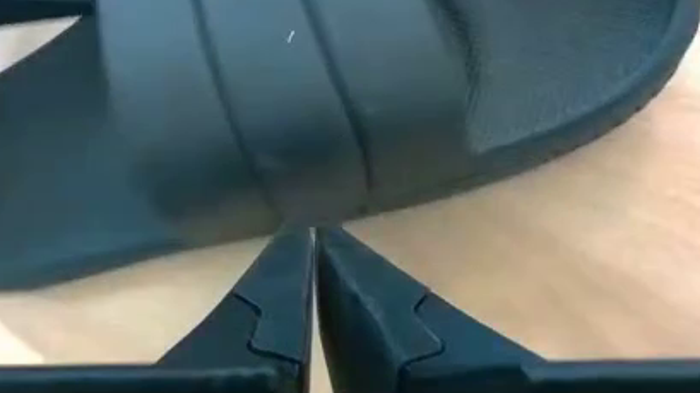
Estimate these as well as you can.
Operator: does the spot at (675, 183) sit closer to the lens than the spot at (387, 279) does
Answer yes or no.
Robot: no
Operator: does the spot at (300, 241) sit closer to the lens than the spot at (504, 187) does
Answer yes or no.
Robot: yes
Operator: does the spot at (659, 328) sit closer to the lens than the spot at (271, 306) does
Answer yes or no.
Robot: no
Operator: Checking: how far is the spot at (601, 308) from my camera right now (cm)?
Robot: approximately 26.8 cm
